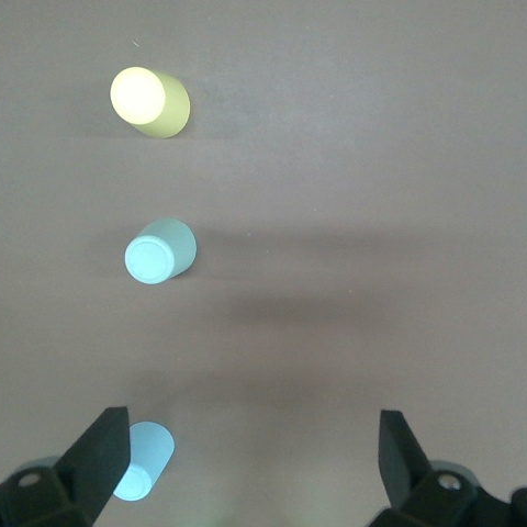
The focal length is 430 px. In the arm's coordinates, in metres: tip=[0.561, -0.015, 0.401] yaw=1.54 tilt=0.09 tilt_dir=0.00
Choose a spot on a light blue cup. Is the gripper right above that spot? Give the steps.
Light blue cup: at (143, 461)
Where the gripper would land: (274, 248)
Error right in the picture ~ -0.169 m
Error up in the picture ~ -0.255 m
Picture right, in the arm's axes = (cos(yaw), sin(yaw)) = (cos(1.54), sin(1.54)) = (0.031, 1.000)
Picture up, in the arm's axes = (-sin(yaw), cos(yaw)) = (-1.000, 0.031)
Move = error right * picture right + error up * picture up = -0.169 * (0.031, 1.000) + (-0.255) * (-1.000, 0.031) = (0.250, -0.177) m
New position = tip + move = (0.561, -0.015) + (0.250, -0.177) = (0.811, -0.192) m
Length of the move = sqrt(0.250**2 + (-0.177)**2) = 0.306 m
Lined up (within 0.02 m)? 0.306 >= 0.02, so no
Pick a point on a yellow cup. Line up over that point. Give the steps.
Yellow cup: at (149, 102)
Where the gripper would land: (274, 248)
Error right in the picture ~ -0.124 m
Error up in the picture ~ 0.169 m
Picture right, in the arm's axes = (cos(yaw), sin(yaw)) = (cos(1.54), sin(1.54)) = (0.031, 1.000)
Picture up, in the arm's axes = (-sin(yaw), cos(yaw)) = (-1.000, 0.031)
Move = error right * picture right + error up * picture up = -0.124 * (0.031, 1.000) + 0.169 * (-1.000, 0.031) = (-0.173, -0.119) m
New position = tip + move = (0.561, -0.015) + (-0.173, -0.119) = (0.388, -0.134) m
Length of the move = sqrt((-0.173)**2 + (-0.119)**2) = 0.210 m
Lined up to begin with (within 0.02 m)? 0.210 >= 0.02, so no
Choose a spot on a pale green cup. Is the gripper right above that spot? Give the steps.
Pale green cup: at (158, 251)
Where the gripper would land: (274, 248)
Error right in the picture ~ -0.126 m
Error up in the picture ~ 0.012 m
Picture right, in the arm's axes = (cos(yaw), sin(yaw)) = (cos(1.54), sin(1.54)) = (0.031, 1.000)
Picture up, in the arm's axes = (-sin(yaw), cos(yaw)) = (-1.000, 0.031)
Move = error right * picture right + error up * picture up = -0.126 * (0.031, 1.000) + 0.012 * (-1.000, 0.031) = (-0.016, -0.126) m
New position = tip + move = (0.561, -0.015) + (-0.016, -0.126) = (0.545, -0.141) m
Length of the move = sqrt((-0.016)**2 + (-0.126)**2) = 0.127 m
Lined up (within 0.02 m)? 0.127 >= 0.02, so no
